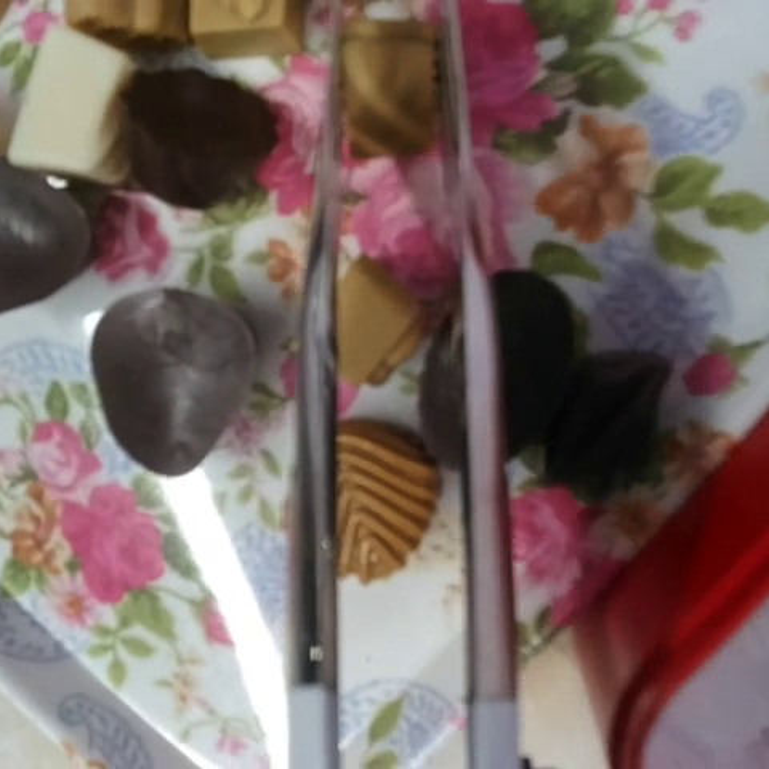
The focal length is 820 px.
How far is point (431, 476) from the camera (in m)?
0.144
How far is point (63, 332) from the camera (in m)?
0.165
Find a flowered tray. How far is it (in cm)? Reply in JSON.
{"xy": [694, 161], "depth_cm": 14.9}
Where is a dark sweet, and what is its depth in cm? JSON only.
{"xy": [170, 351], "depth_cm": 14.0}
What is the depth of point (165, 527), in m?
0.166
